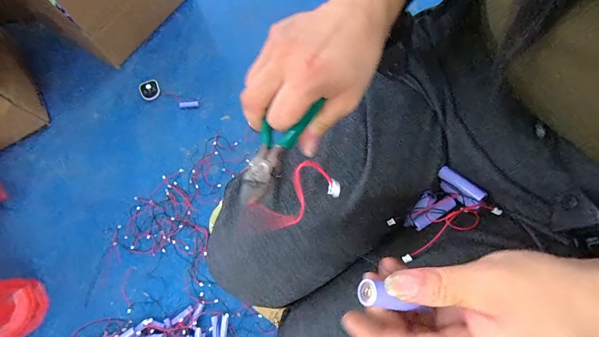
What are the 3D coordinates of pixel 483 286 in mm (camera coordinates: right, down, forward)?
(90, 57, 147)

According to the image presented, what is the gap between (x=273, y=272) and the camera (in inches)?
9.86

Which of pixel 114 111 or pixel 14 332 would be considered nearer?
pixel 14 332

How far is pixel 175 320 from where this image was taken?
636mm

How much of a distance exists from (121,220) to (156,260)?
13.7 centimetres

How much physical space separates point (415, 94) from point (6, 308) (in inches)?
32.95

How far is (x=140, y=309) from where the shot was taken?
0.650 m

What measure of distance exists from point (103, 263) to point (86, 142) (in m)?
0.318

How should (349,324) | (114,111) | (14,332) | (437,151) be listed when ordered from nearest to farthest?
(349,324)
(437,151)
(14,332)
(114,111)

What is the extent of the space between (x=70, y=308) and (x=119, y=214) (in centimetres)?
21.5

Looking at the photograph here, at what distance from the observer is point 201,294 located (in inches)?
25.94

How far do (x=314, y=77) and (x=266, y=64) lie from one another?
41mm

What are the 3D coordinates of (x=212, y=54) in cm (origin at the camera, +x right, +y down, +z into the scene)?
(-25.8, -33.7, 89.7)

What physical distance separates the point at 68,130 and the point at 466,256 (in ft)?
3.036

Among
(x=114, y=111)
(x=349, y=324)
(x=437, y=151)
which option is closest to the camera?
(x=349, y=324)

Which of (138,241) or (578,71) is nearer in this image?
(578,71)

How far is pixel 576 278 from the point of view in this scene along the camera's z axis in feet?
0.465

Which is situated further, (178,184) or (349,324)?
(178,184)

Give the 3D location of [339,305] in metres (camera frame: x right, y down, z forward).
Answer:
(0.035, 0.118, 0.262)

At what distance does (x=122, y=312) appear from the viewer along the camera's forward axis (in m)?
0.651

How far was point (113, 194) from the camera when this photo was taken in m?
0.742

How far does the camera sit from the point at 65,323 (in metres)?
0.645

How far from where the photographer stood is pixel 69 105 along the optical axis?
2.626ft
